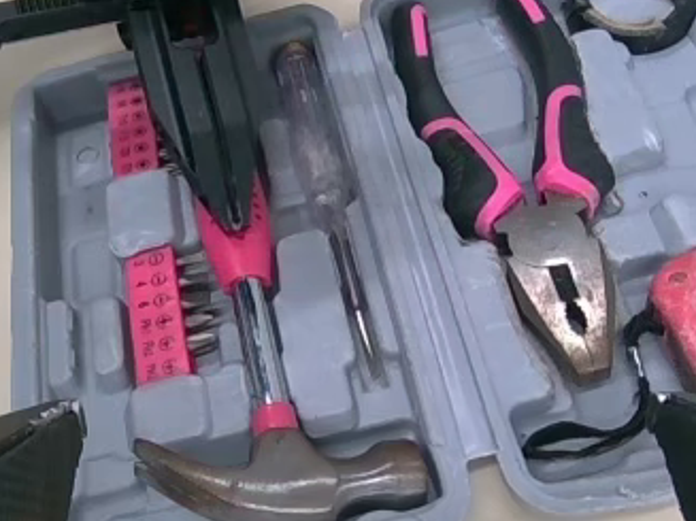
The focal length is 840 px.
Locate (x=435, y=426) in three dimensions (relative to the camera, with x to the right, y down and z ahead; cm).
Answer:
(2.3, 4.4, 22.1)

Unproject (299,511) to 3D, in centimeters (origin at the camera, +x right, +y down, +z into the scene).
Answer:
(-1.3, 6.6, 21.5)

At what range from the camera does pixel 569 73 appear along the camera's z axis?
10.78 inches

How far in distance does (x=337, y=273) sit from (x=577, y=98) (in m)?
0.09

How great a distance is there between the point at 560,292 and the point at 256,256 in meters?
0.09

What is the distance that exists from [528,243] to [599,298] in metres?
0.03

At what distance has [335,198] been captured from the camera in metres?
0.26

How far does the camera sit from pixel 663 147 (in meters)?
0.27

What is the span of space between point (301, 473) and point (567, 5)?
0.610 feet

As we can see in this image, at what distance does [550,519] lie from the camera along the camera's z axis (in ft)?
0.74

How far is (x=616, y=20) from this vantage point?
11.45 inches

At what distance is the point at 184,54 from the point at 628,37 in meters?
0.14

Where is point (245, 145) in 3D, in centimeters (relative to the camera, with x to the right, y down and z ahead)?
(-3.1, -3.4, 25.4)

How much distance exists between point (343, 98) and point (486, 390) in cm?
11.1

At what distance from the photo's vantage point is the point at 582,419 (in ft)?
0.75

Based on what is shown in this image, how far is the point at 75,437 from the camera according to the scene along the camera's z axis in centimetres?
9.6

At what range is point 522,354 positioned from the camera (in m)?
0.23

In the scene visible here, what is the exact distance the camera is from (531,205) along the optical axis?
259 mm
